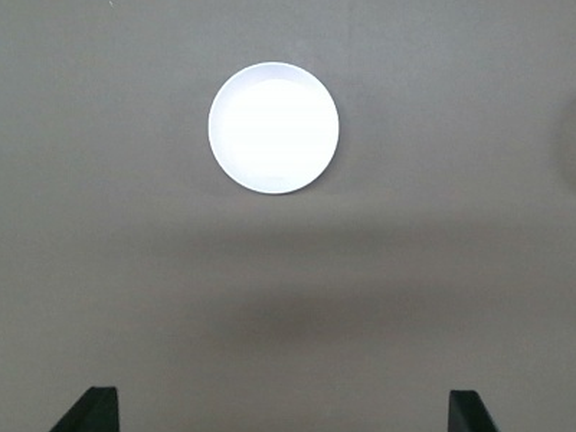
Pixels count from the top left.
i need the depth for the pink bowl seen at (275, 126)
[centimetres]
55.1 centimeters
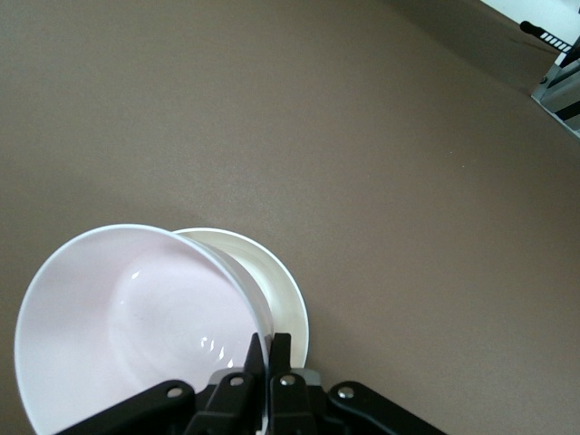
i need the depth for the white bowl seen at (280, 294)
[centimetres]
22.6 centimeters
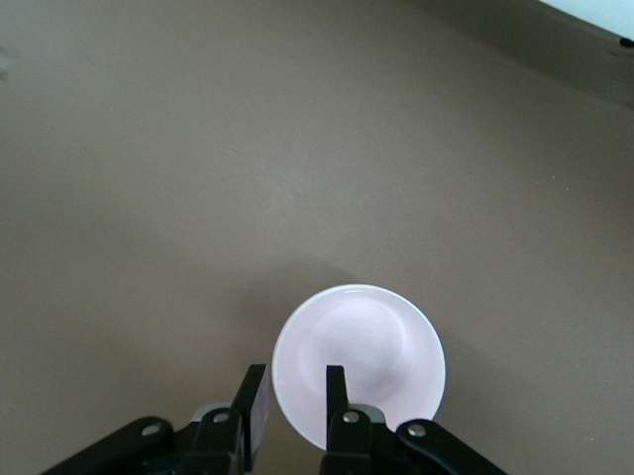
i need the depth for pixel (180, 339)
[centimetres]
32.4 centimeters
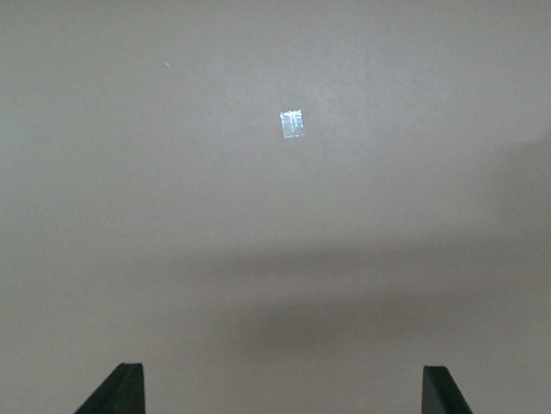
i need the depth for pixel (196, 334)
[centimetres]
58.6 centimeters
